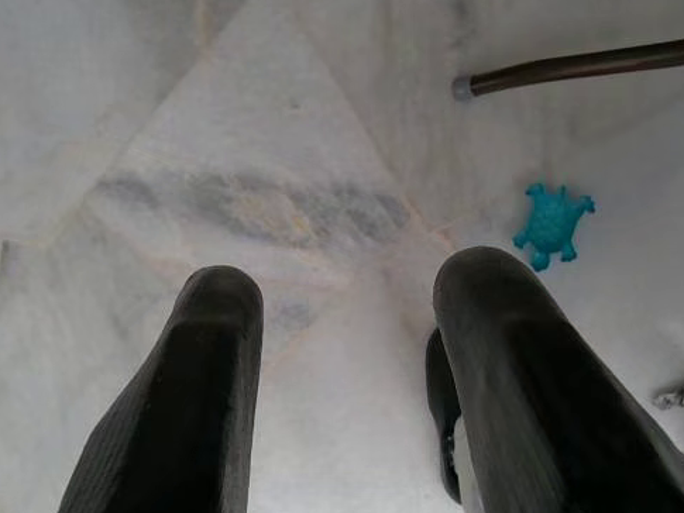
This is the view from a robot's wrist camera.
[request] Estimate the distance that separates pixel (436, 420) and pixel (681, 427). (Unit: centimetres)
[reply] 26.2
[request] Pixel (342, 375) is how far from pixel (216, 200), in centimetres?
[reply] 26.3
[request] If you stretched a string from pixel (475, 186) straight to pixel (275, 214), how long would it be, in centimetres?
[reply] 23.8
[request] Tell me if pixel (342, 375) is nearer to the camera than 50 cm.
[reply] No.
